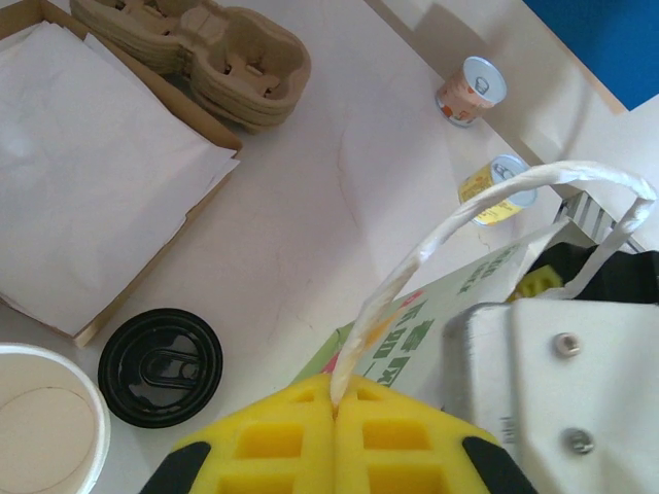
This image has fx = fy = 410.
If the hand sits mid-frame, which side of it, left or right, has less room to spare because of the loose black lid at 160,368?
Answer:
left
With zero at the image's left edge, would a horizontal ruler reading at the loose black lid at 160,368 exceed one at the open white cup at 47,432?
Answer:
yes
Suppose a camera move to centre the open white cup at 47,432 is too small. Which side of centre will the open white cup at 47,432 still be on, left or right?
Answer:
left
